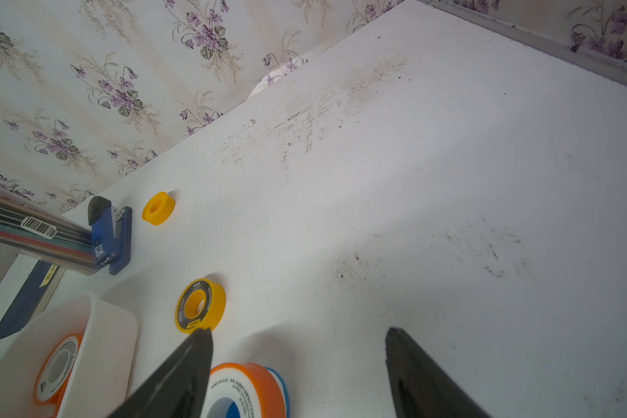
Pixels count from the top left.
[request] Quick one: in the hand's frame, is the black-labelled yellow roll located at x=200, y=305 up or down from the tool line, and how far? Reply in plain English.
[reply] Move the gripper 4.9 inches down.
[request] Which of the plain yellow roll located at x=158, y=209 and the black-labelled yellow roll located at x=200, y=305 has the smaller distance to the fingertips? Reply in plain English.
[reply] Looks like the black-labelled yellow roll.
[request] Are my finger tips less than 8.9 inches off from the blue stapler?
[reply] no
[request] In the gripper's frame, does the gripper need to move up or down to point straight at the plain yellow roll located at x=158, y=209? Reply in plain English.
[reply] Move down.
